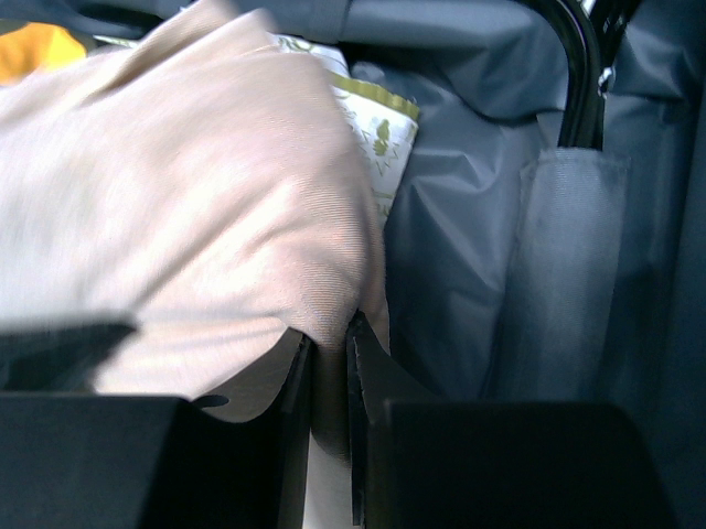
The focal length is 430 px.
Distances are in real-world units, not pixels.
Measured point to point, the point at 509,68 and the point at 524,256 are 12.3 cm apart.
The direct distance between the point at 318,338 and the point at 298,241 works out to 3.1 cm.
The range from the camera to the point at 140,300 is 15.0 cm.
From where the picture was taken, the point at 515,368 is about 27.1 cm away.
Seen from the camera, the point at 318,338 lies at a depth of 11.5 cm.
The direct distance between the point at 515,368 and the point at 140,300 works out to 22.0 cm.
The range from the camera to the point at 524,256 is 27.1 cm.
